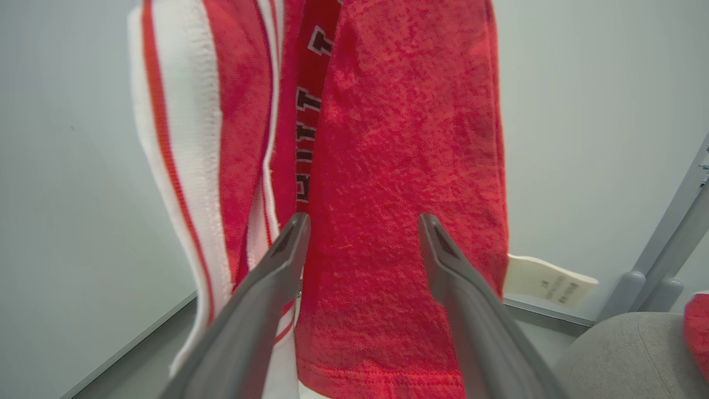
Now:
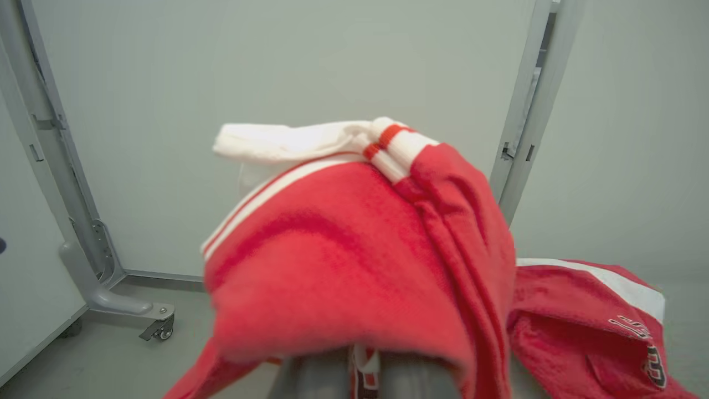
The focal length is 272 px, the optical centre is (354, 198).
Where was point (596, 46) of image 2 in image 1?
out of view
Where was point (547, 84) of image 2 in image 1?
out of view
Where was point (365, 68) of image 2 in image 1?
[534, 51]
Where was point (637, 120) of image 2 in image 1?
out of view
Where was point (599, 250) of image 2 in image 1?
out of view
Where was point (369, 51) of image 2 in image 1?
[543, 32]
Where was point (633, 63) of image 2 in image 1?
out of view
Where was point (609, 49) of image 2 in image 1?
out of view
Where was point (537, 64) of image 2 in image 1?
out of view
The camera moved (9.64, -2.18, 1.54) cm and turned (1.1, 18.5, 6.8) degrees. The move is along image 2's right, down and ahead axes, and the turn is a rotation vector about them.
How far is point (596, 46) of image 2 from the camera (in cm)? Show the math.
Match in image 1: out of view, so can't triangulate
Depth by eye: about 48.1 cm
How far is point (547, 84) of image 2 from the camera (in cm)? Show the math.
Match in image 1: out of view, so can't triangulate
Depth by eye: about 51.7 cm
